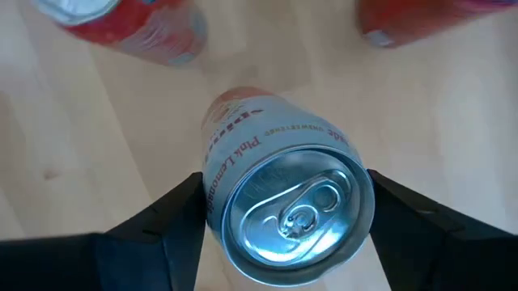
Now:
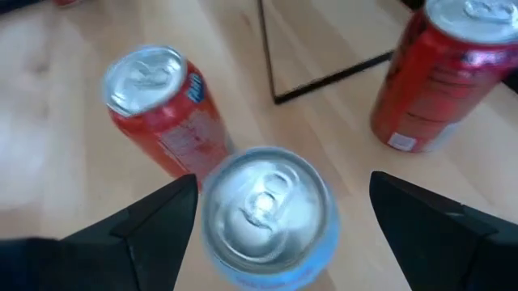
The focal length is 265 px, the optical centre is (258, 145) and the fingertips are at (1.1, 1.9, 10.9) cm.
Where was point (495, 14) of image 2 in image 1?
out of view
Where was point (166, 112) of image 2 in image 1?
[120, 21]
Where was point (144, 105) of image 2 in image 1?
[93, 11]
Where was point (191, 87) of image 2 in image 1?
out of view
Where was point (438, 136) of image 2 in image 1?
[413, 42]
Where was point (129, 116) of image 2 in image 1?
[79, 24]
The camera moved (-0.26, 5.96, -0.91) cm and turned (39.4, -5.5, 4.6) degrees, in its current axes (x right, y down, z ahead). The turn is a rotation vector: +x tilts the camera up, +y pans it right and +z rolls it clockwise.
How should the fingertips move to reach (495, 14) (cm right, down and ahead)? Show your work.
Match in image 1: out of view, so can't triangulate
Estimated depth ≈ 14.2 cm
Right of the camera = (x − centre x) × depth / focal length = (495 − 258) × 14.2 / 265 = 12.7 cm
Down from the camera = (y − centre y) × depth / focal length = (14 − 145) × 14.2 / 265 = -7.0 cm
Offset = (right, down, depth) − fingertips = (12.7, -7.0, 14.2) − (1.1, 1.9, 10.9) = (11.6, -8.9, 3.3) cm
Between the fingers? no
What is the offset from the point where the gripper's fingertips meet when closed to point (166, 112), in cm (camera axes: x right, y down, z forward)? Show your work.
Match in image 1: (120, 21)
Lens distortion: small
Without the rotation = (120, 21) rotated by (-39.4, 5.5, -4.6) degrees = (156, 223)
Shift in y = 223 − 112 = 111 px
Pixels from centre = 223 − 145 = 78 px
Depth = (focal length × move down − pixels from centre × move ahead) / shift = (265 × 5.96 − 78 × (-0.91)) / 111 = (1579.4 − (-70.98)) / 111 = 1650.38 / 111 = 14.9 cm
Right of the camera = (x − centre x) × depth / focal length = (166 − 258) × 14.9 / 265 = -5.2 cm
Down from the camera = (y − centre y) × depth / focal length = (112 − 145) × 14.9 / 265 = -1.9 cm
Offset = (right, down, depth) − fingertips = (-5.2, -1.9, 14.9) − (1.1, 1.9, 10.9) = (-6.3, -3.8, 4.0) cm
Between the fingers? no
